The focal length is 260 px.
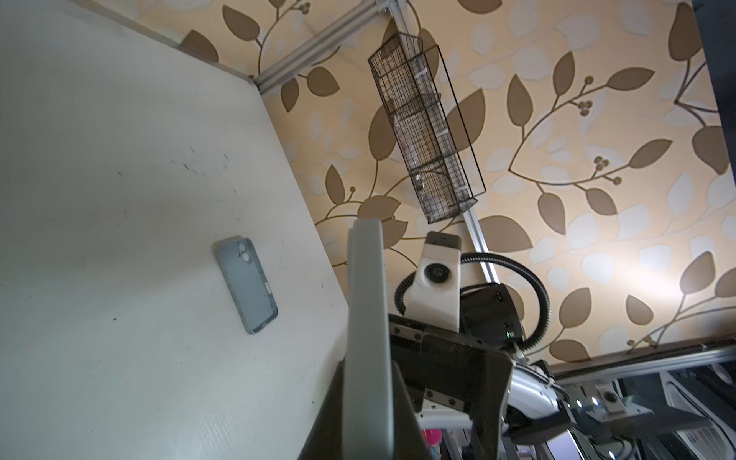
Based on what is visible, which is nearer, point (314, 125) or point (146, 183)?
point (146, 183)

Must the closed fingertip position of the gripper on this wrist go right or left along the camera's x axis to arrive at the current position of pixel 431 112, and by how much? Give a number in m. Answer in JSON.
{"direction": "right", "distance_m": 0.157}

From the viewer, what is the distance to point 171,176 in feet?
1.268

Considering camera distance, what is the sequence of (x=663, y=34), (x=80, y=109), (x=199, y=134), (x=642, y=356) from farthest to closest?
(x=642, y=356)
(x=663, y=34)
(x=199, y=134)
(x=80, y=109)

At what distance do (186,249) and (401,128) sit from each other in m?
0.483

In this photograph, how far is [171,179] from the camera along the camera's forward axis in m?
0.385

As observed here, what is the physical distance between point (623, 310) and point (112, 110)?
108.4 cm

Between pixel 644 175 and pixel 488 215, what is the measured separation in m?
0.336

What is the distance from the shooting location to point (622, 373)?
65.0cm

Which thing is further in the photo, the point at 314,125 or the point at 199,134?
the point at 314,125

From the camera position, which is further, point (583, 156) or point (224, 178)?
point (583, 156)

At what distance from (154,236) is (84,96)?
0.587 feet

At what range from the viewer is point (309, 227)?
2.317 feet

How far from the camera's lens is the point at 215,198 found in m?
0.446

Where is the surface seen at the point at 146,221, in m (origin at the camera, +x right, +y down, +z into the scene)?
(-0.288, -0.010, 0.335)

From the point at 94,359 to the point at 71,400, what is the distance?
0.107ft

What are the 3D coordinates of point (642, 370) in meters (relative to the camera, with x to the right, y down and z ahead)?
(0.686, 0.327, 0.637)

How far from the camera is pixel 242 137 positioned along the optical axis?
0.572 meters

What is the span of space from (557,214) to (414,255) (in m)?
0.370

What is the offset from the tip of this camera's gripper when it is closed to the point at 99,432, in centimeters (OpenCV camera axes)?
(-25.0, 12.7, 14.3)

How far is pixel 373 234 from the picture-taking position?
0.095 meters

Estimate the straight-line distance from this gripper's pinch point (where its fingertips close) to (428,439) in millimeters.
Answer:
823

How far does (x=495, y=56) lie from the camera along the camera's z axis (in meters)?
0.607

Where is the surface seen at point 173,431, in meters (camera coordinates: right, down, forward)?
(-0.218, 0.212, 0.288)

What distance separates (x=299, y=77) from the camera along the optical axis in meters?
0.734

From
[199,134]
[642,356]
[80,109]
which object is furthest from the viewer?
[642,356]

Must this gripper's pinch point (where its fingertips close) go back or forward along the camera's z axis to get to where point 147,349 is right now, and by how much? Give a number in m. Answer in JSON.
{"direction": "forward", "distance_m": 0.196}
